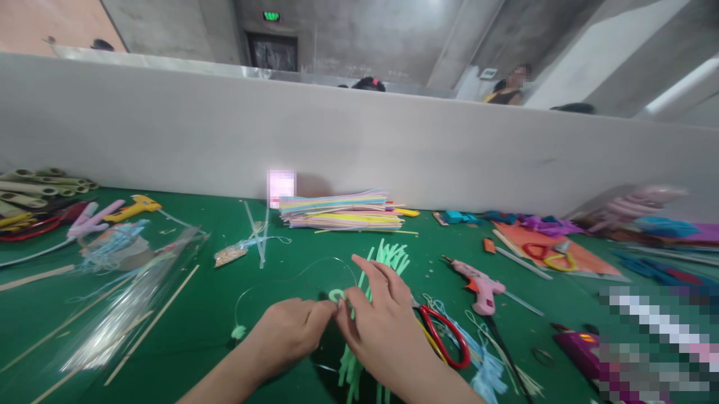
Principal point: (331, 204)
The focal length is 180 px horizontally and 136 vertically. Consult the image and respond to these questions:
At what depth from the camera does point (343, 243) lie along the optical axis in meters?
0.449

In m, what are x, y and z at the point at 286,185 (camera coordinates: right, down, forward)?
(-0.130, -0.072, 0.515)

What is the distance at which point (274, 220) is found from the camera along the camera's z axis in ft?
1.659

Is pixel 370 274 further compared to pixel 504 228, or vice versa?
pixel 504 228

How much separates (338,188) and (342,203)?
0.064 meters

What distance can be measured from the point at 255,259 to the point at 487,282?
48.7 cm

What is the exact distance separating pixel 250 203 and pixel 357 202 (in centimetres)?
33.5

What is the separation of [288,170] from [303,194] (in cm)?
10.1

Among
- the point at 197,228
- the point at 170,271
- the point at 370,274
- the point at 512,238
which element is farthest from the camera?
the point at 512,238

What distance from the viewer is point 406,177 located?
1.703 feet

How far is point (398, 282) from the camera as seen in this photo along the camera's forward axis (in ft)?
0.737

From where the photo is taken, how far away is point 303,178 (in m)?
0.511

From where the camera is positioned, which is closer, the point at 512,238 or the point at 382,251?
the point at 382,251

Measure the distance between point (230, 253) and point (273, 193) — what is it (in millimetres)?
235

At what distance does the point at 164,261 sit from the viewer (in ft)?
1.184

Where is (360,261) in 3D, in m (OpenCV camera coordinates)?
(0.041, 0.106, 0.250)

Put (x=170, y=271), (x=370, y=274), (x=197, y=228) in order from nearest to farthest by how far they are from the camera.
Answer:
(x=370, y=274) → (x=170, y=271) → (x=197, y=228)

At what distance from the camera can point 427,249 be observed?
464mm

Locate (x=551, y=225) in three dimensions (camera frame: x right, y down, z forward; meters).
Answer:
(0.698, 0.088, 0.568)

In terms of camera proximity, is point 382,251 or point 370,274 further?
point 382,251

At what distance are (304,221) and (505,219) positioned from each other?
2.132 ft

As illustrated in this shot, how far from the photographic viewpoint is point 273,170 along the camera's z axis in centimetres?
50.7

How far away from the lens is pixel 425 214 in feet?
2.004
